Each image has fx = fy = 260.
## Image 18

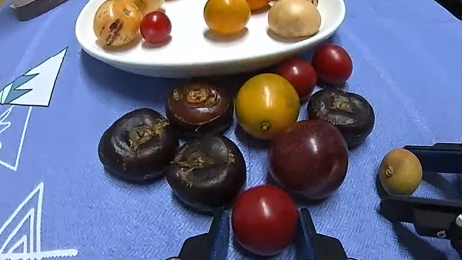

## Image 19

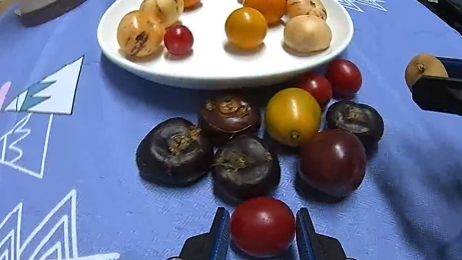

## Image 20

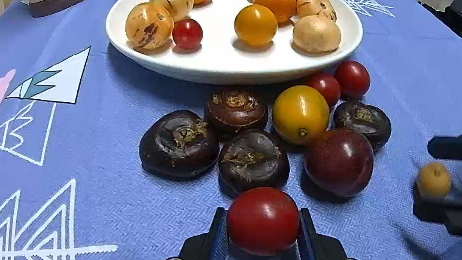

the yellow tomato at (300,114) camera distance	15 cm
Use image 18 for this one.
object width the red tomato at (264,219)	3 cm
